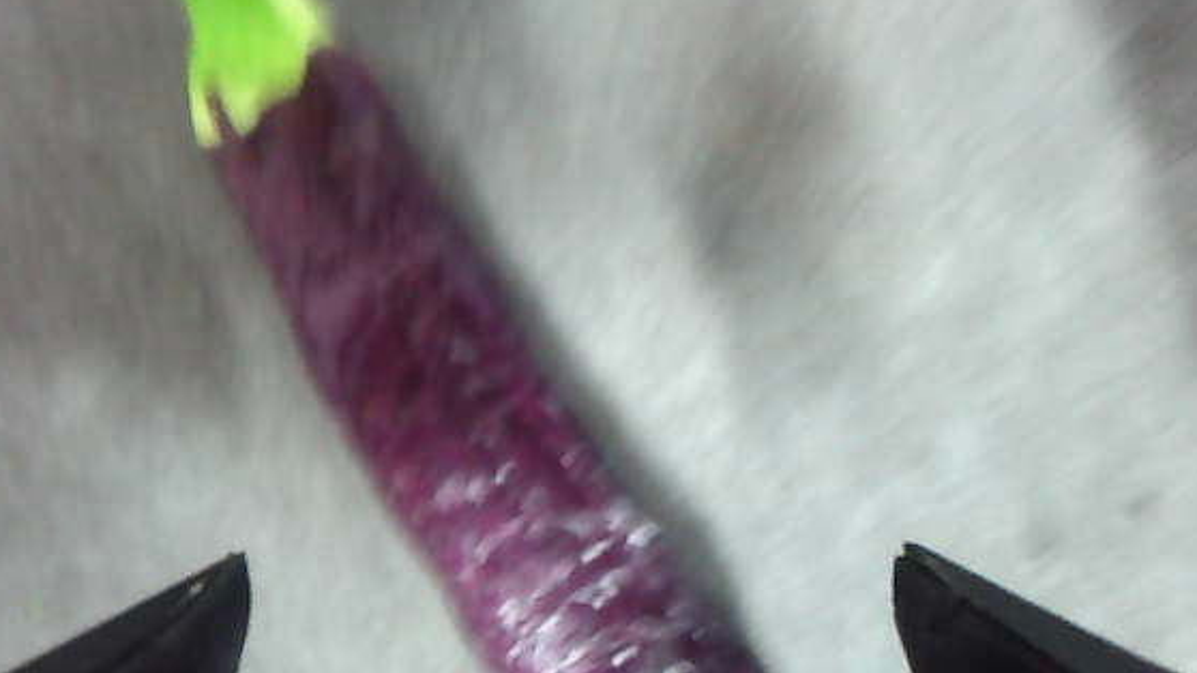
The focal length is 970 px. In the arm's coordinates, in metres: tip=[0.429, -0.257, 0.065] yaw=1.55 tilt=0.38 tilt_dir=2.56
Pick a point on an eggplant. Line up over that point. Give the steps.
Eggplant: pixel (513, 515)
Spot straight below the gripper: (549, 554)
Offset right in the picture ~ -0.005 m
Offset up in the picture ~ 0.006 m
Picture right, in the arm's axes = (cos(yaw), sin(yaw)) = (cos(1.55), sin(1.55)) = (0.021, 1.000)
Picture up, in the arm's axes = (-sin(yaw), cos(yaw)) = (-1.000, 0.021)
Move = offset right * picture right + offset up * picture up = -0.005 * (0.021, 1.000) + 0.006 * (-1.000, 0.021) = (-0.006, -0.005) m
Goal = tip + move = (0.429, -0.257) + (-0.006, -0.005) = (0.423, -0.262) m
Distance to move = sqrt((-0.006)**2 + (-0.005)**2) = 0.008 m
Already lined up (within 0.02 m)? 0.008 < 0.02, so yes
